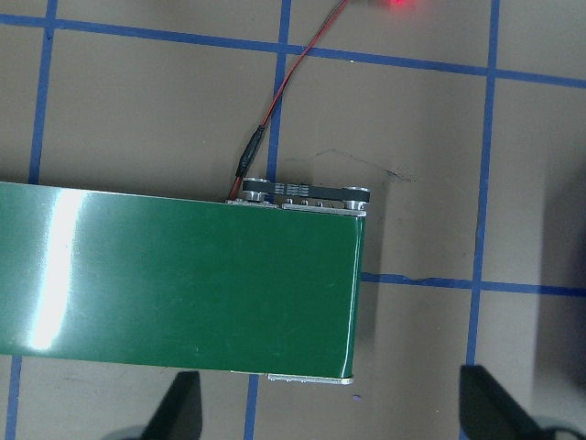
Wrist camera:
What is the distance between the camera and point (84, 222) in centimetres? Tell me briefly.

About 37.7 centimeters from the camera.

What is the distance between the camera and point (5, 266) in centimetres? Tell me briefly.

About 37.3 centimeters from the camera.

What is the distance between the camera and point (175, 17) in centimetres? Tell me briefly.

About 44.6 centimeters from the camera.

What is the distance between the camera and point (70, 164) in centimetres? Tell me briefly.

About 43.6 centimeters from the camera.

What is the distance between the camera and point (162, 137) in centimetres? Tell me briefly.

About 44.4 centimeters from the camera.

